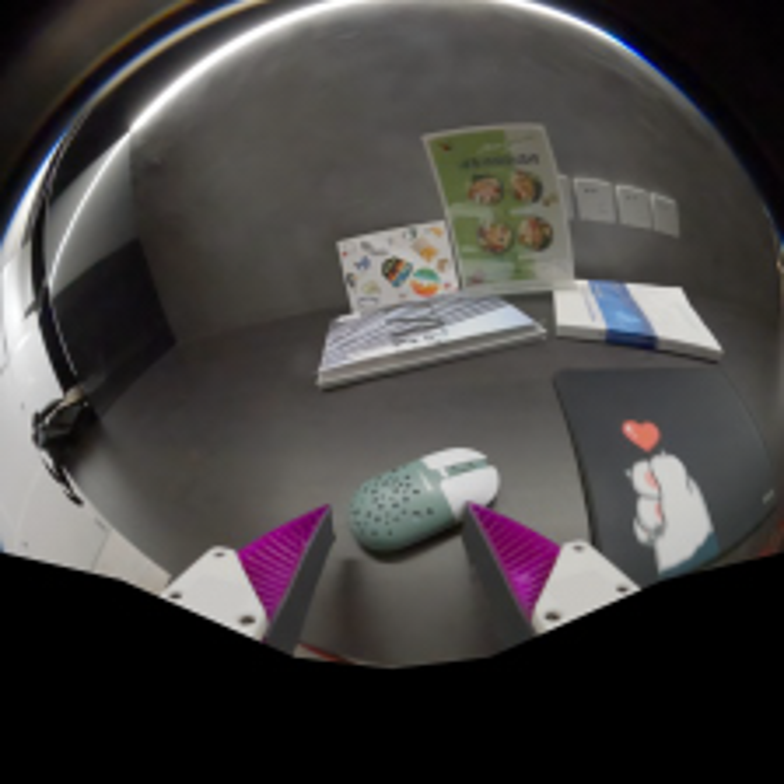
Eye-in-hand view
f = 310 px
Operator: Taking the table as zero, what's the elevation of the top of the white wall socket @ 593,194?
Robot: 235 mm
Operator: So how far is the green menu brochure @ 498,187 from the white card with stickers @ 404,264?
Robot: 232 mm
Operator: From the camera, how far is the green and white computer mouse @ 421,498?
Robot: 171 mm
